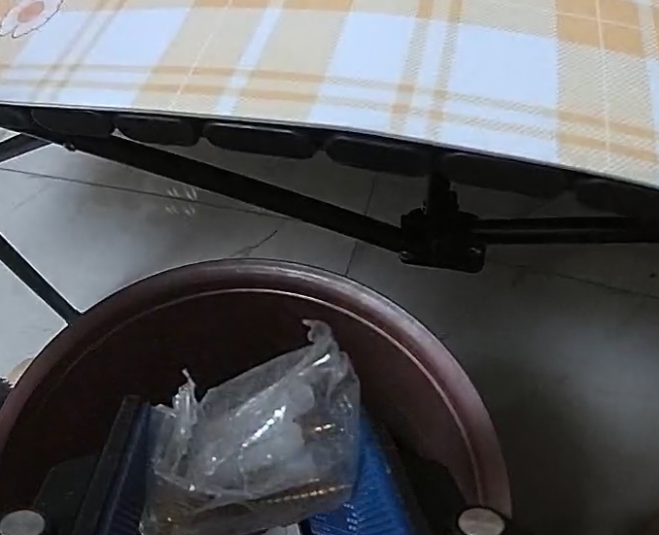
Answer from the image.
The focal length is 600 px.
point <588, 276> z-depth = 25.1 in
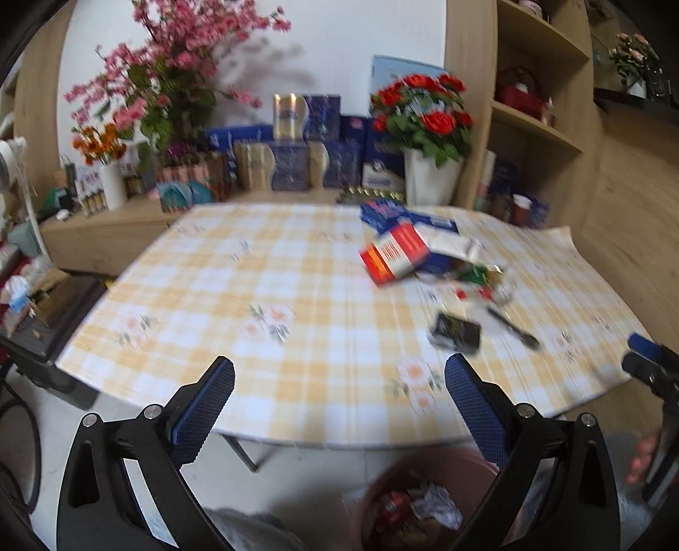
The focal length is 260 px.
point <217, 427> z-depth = 7.5 in
